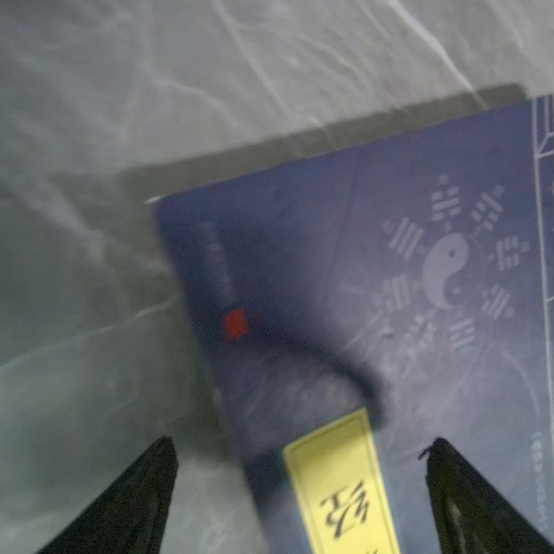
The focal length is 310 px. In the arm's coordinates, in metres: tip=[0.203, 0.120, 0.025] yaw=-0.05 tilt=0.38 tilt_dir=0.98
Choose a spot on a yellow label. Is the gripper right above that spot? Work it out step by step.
Yellow label: at (332, 462)
Where the gripper would land: (305, 448)
Offset right in the picture ≈ 0.008 m
Offset up in the picture ≈ -0.008 m
Picture right, in the arm's axes = (cos(yaw), sin(yaw)) = (cos(-0.05), sin(-0.05)) = (0.999, -0.050)
Picture up, in the arm's axes = (-sin(yaw), cos(yaw)) = (0.050, 0.999)
Move = offset right × picture right + offset up × picture up = 0.008 × (0.999, -0.050) + (-0.008) × (0.050, 0.999) = (0.008, -0.008) m
Goal = tip + move = (0.203, 0.120) + (0.008, -0.008) = (0.211, 0.112) m
Distance to move = √(0.008² + (-0.008)²) = 0.011 m
Lined up (within 0.02 m)? 0.011 < 0.02, so yes
